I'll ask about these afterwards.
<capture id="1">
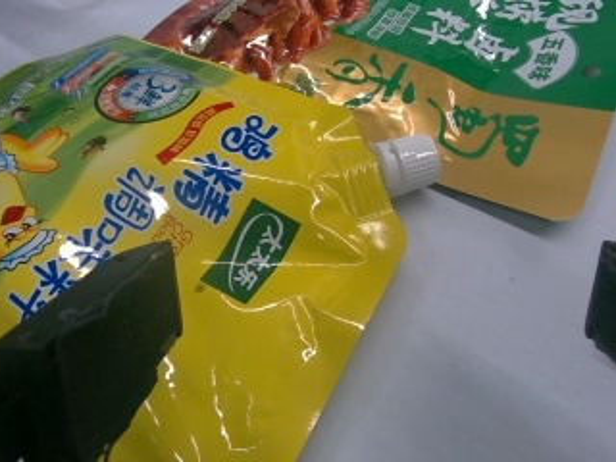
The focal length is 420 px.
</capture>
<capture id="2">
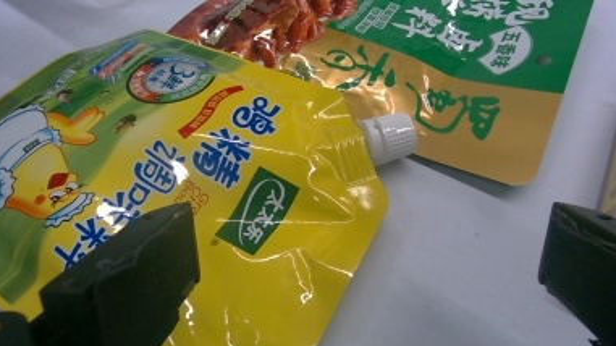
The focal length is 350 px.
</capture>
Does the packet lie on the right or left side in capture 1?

left

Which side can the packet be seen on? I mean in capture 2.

left

